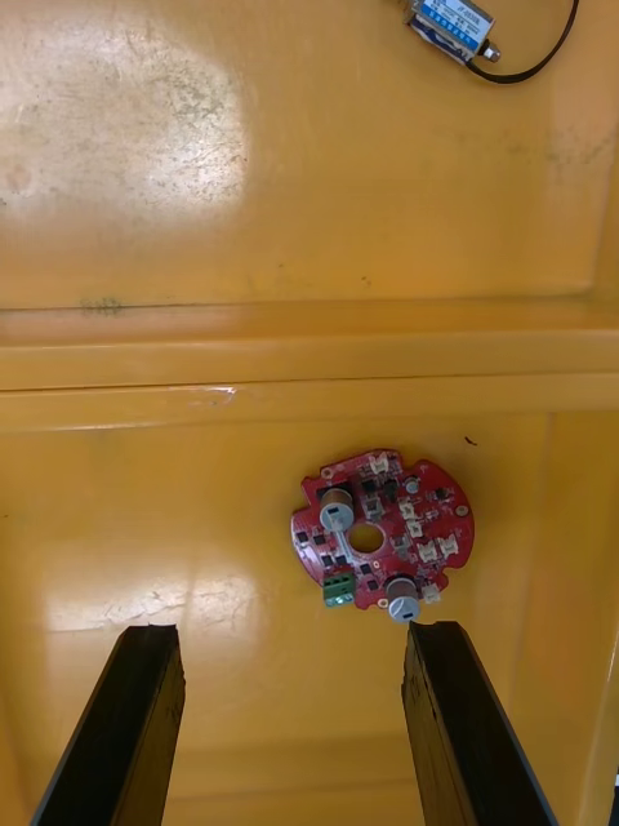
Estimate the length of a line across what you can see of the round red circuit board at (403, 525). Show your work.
Physical span ≈ 9.1 cm
Edge pixels: (293, 538), (473, 518)
Span in the image = √((473 − 293)² + (538 − 518)²) = 181 px
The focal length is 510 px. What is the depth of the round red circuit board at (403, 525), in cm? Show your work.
Distance from the camera = focal length × physical span / span in the image = 510 × 9.1 / 181 = 25.6 cm
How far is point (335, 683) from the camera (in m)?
0.297
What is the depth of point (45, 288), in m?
0.223
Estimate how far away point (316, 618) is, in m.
0.282
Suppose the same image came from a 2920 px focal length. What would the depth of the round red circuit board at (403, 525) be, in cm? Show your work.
Distance from the camera = focal length × physical span / span in the image = 2920 × 9.1 / 181 = 146.8 cm
